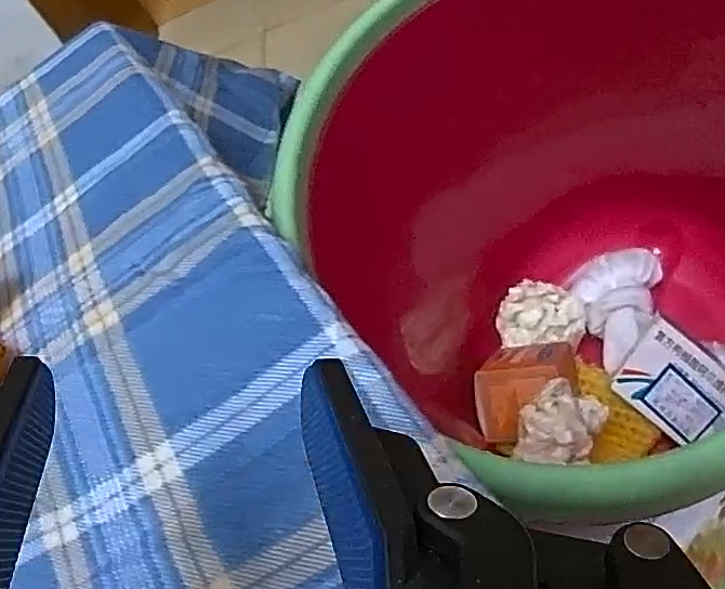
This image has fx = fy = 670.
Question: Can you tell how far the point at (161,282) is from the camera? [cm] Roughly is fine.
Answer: Around 22 centimeters.

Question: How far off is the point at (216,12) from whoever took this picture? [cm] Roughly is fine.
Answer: The point at (216,12) sits about 145 centimeters away.

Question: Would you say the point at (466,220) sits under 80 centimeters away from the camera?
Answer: Yes.

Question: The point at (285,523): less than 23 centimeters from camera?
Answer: Yes.

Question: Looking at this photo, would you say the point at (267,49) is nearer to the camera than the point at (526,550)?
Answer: No.

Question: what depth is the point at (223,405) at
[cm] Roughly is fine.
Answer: Roughly 18 centimeters from the viewpoint.

